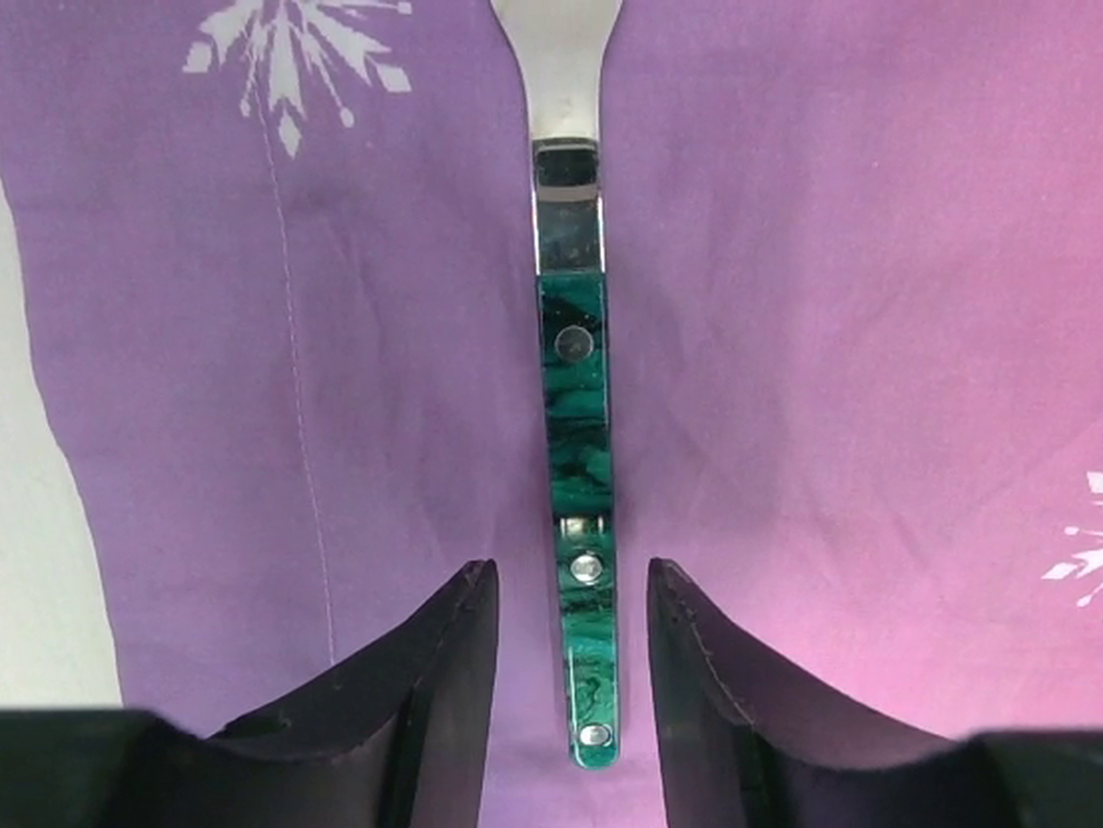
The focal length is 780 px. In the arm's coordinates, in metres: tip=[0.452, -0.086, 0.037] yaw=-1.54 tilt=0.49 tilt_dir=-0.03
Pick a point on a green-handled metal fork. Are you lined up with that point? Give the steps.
Green-handled metal fork: at (557, 34)
Where the gripper would land: (568, 562)
Gap right in the picture ≈ -0.001 m
Gap up in the picture ≈ 0.092 m
Picture right, in the arm's axes = (cos(yaw), sin(yaw)) = (cos(-1.54), sin(-1.54)) = (0.031, -1.000)
Picture up, in the arm's axes = (-sin(yaw), cos(yaw)) = (1.000, 0.031)
Move = gap right × picture right + gap up × picture up = -0.001 × (0.031, -1.000) + 0.092 × (1.000, 0.031) = (0.092, 0.004) m
Target = tip + move = (0.452, -0.086) + (0.092, 0.004) = (0.544, -0.082) m
Length of the move = √(0.092² + 0.004²) = 0.092 m
Lined up (within 0.02 m)? 0.092 ≥ 0.02, so no
